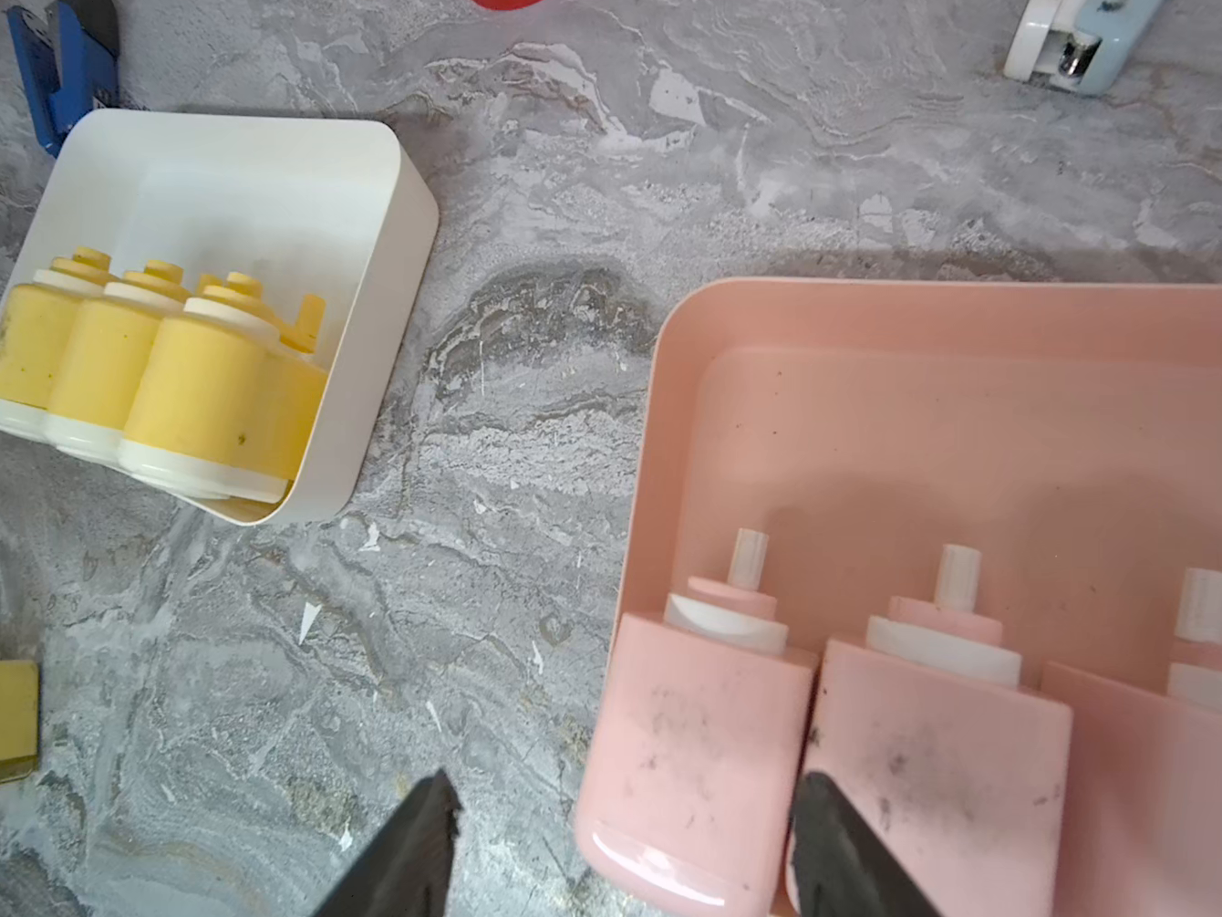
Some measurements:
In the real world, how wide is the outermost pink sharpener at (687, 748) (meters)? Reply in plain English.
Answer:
The real width of the outermost pink sharpener at (687, 748) is roughly 0.05 meters.
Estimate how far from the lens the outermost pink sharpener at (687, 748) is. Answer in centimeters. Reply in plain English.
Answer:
In camera coordinates, the outermost pink sharpener at (687, 748) has a depth of 15 centimeters.
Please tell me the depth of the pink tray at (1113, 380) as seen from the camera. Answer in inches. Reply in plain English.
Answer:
The camera is separated from the pink tray at (1113, 380) by 8 inches.
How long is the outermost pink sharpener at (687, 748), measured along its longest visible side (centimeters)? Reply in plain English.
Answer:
In real life, the outermost pink sharpener at (687, 748) is about 11 centimeters long.
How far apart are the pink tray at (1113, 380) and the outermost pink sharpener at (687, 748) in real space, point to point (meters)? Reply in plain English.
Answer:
In the real scene, the pink tray at (1113, 380) and the outermost pink sharpener at (687, 748) are separated by 0.19 meters, point to point.
